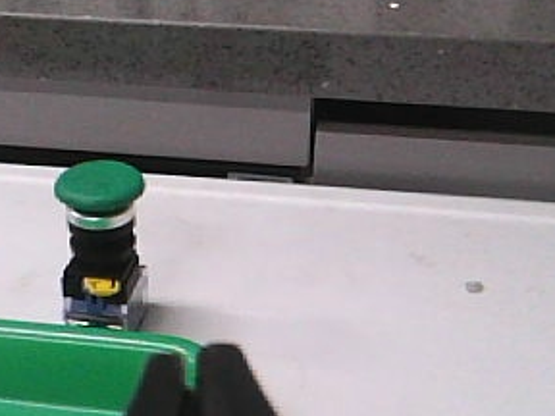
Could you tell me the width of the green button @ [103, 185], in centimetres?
3.7
